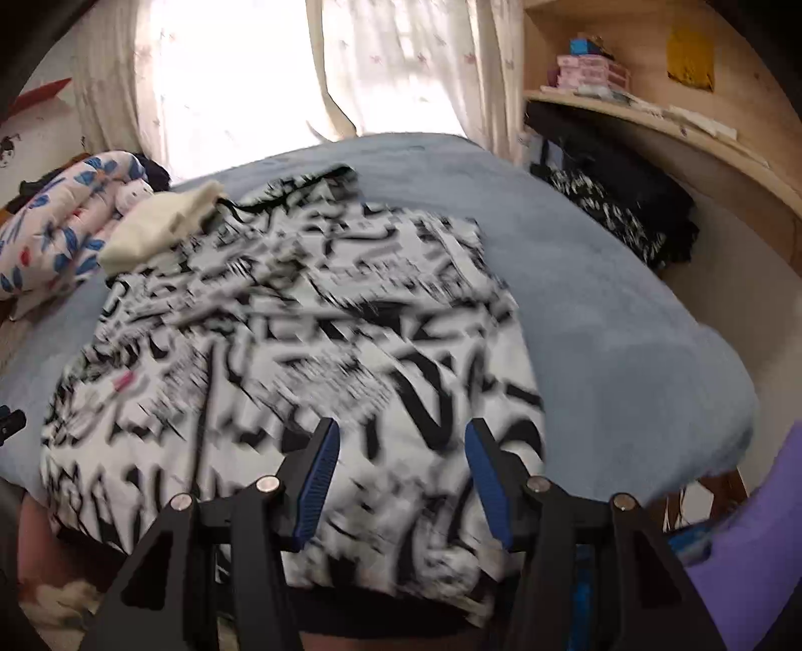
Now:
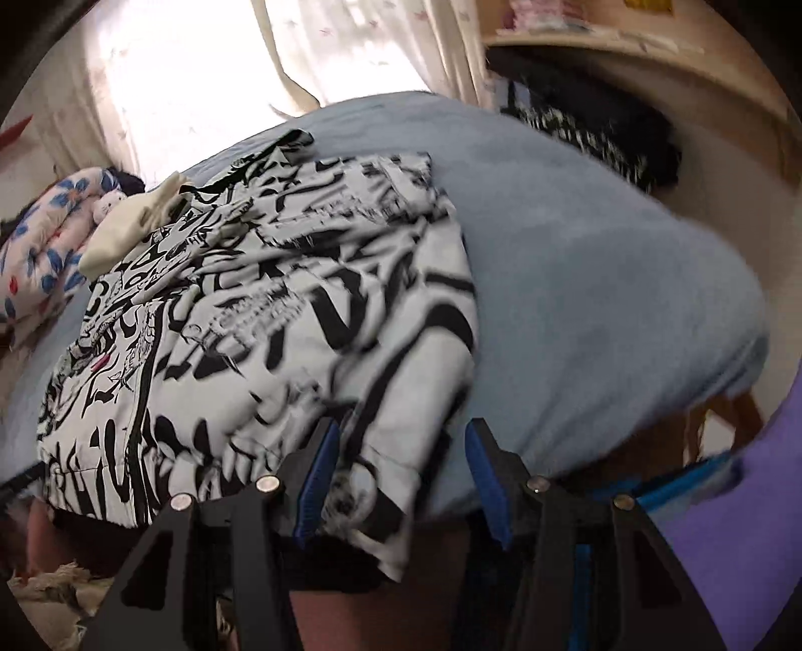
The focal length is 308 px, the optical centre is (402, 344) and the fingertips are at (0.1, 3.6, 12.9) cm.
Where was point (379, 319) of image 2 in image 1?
[465, 421]
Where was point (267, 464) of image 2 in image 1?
[372, 545]
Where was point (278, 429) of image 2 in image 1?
[383, 516]
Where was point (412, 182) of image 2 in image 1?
[472, 262]
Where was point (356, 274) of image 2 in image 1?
[432, 363]
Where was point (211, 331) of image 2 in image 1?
[280, 395]
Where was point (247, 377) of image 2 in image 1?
[345, 463]
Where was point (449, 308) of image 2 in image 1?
[526, 422]
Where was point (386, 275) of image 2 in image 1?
[464, 373]
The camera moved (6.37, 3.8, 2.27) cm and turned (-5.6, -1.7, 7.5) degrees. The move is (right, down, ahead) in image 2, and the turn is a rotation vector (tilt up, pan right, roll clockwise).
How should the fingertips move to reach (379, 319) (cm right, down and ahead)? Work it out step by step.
In image 1: (465, 421)
Lens distortion: small
With the camera's turn undone = (465, 421) rotated by (5.6, 1.7, -7.5) degrees = (481, 381)
Shift in x = 481 - 379 = 102 px
Pixels from centre = 481 - 402 = 79 px
Depth = (focal length · move right - pixels from centre · move ahead) / shift = (308 · 6.37 - 79 · 2.27) / 102 = (1961.96 - 179.33) / 102 = 1782.63 / 102 = 17.5 cm
Right of the camera = (x - centre x) · depth / focal length = (379 - 402) · 17.5 / 308 = -1.3 cm
Down from the camera = (y - centre y) · depth / focal length = (319 - 344) · 17.5 / 308 = -1.4 cm
From the fingertips = (right, down, depth) - fingertips = (-1.3, -1.4, 17.5) - (0.1, 3.6, 12.9) = (-1.4, -5.0, 4.6) cm
If I closed now, would that point be between the fingertips? no
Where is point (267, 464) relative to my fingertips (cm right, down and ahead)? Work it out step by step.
In image 1: (372, 545)
Lens distortion: too large to triangulate
Depth by eye ≈ 12.7 cm
Right of the camera ≈ -6.3 cm
Down from the camera ≈ 5.7 cm
From the fingertips = (right, down, depth) - fingertips = (-6.3, 5.7, 12.7) - (0.1, 3.6, 12.9) = (-6.4, 2.1, -0.2) cm
If I closed now, would that point be between the fingertips? no
